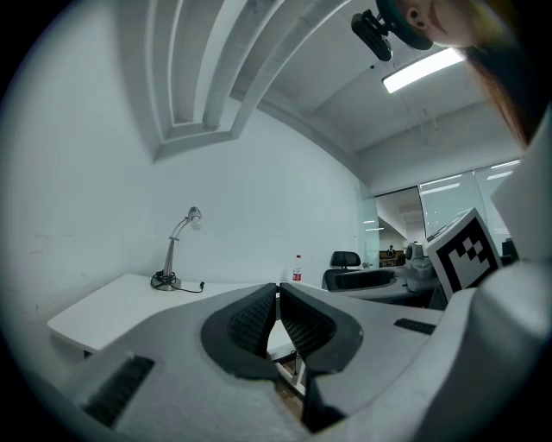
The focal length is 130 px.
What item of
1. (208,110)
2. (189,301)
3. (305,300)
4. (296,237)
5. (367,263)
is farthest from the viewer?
(367,263)

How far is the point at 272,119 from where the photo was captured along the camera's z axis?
4.013 ft

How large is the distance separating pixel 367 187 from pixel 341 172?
0.97 metres

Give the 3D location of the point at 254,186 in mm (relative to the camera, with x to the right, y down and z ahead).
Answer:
(-177, -261, 993)

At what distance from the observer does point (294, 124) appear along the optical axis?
1.66m

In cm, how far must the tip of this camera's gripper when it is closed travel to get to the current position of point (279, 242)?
93.2

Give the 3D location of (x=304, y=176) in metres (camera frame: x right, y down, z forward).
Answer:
(0.287, -0.458, 1.309)

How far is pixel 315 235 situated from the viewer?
1262mm

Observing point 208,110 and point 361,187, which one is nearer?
point 208,110

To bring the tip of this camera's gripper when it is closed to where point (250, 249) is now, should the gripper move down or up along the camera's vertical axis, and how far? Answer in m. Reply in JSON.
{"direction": "down", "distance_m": 0.158}

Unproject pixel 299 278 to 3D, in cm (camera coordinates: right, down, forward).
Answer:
(17.4, 43.8, 92.2)

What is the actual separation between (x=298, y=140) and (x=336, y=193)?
82.1cm

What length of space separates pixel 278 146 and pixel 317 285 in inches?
57.06

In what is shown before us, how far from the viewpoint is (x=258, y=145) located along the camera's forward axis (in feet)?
3.53

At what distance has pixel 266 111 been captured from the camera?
56.36 inches

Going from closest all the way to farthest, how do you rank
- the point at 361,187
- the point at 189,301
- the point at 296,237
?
the point at 189,301
the point at 296,237
the point at 361,187

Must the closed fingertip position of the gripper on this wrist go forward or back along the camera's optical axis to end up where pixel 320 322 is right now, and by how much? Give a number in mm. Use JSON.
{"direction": "back", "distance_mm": 54}

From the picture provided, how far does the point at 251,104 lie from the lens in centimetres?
68.4

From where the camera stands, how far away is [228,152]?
91.9cm

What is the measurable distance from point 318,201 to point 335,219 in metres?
0.34

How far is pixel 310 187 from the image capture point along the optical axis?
1328mm

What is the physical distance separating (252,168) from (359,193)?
6.245 ft

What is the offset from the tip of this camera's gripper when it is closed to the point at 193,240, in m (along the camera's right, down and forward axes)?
(-0.521, 0.072, 0.612)

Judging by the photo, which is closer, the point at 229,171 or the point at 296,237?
the point at 229,171

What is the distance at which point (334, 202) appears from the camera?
1.53m

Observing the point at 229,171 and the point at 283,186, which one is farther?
the point at 283,186

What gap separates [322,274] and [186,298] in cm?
119.6
